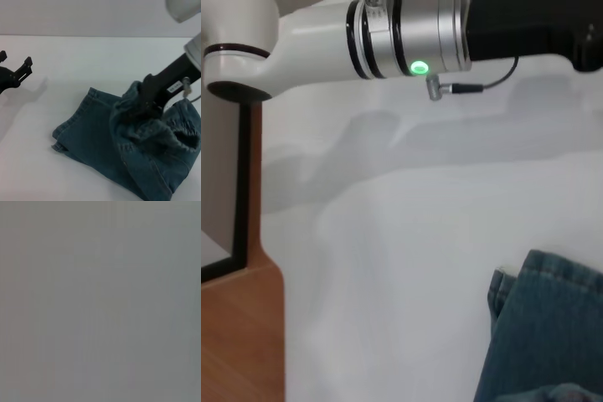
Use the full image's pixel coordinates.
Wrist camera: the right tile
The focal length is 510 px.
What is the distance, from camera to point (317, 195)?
490mm

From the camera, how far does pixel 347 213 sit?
46.4 centimetres

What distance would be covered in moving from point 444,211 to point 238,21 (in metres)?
0.213

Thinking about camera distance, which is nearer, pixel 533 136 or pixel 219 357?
pixel 533 136

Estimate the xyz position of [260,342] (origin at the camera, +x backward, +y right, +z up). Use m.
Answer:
(-1.215, -0.336, -0.336)

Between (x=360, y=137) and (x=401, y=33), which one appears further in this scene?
(x=360, y=137)

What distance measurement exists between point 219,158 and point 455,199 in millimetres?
1194

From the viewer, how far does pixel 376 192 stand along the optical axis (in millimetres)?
467

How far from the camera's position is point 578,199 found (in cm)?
39.6

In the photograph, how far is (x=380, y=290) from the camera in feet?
1.329

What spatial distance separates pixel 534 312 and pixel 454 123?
0.219 metres

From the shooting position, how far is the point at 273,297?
50.60 inches

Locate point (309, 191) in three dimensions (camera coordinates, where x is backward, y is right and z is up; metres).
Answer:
(-0.497, -0.090, 0.009)

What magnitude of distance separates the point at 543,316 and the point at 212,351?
3.631ft

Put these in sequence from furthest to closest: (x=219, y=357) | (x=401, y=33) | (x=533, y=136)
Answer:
(x=219, y=357) > (x=533, y=136) > (x=401, y=33)

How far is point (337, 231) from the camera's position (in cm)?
45.5

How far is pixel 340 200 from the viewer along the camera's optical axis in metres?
0.476
